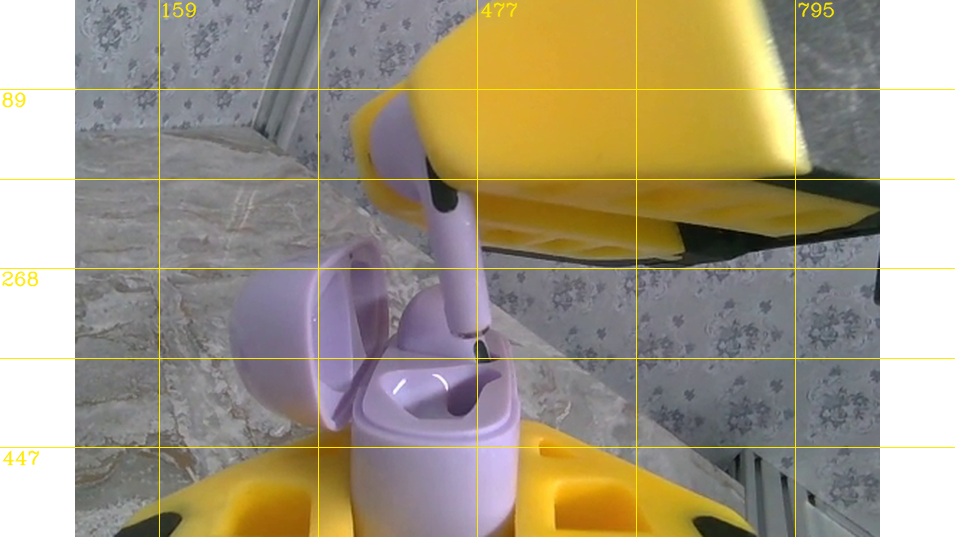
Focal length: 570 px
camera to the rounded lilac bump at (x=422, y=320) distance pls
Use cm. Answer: 8.4 centimeters
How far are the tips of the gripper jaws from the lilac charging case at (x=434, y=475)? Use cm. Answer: 3.3 centimeters
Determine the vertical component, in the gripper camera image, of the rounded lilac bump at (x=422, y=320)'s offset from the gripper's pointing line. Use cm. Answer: up 2.6 centimeters
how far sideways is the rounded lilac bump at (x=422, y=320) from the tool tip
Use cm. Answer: left 0.2 centimeters
